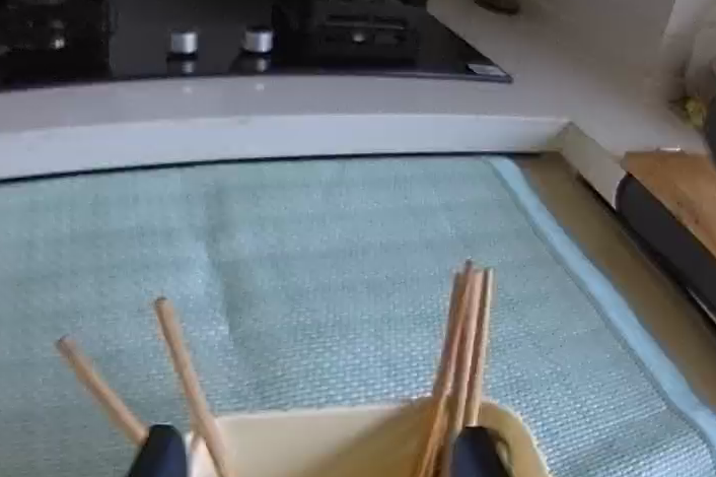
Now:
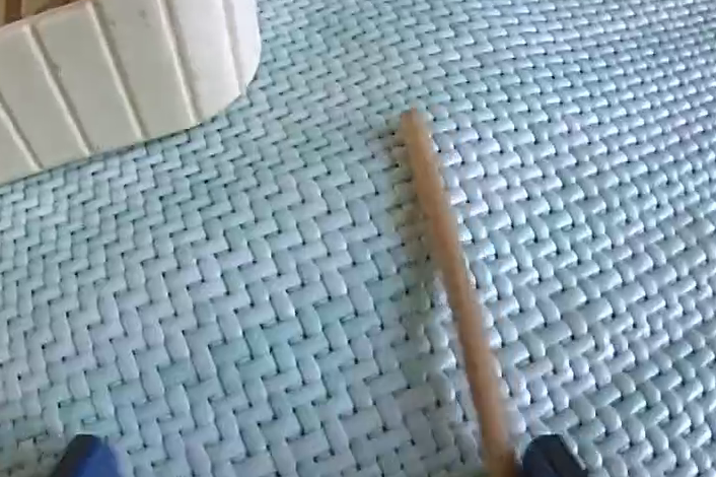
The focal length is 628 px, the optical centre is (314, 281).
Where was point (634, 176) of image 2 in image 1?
out of view
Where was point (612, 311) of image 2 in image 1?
out of view
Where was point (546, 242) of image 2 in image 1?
out of view
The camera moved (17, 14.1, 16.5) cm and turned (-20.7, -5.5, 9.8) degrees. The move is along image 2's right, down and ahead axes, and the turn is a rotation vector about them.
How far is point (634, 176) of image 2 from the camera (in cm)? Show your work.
Match in image 1: out of view, so can't triangulate
Estimated depth ≈ 15.0 cm
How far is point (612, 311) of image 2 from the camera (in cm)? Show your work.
Match in image 1: out of view, so can't triangulate
Estimated depth ≈ 13.3 cm
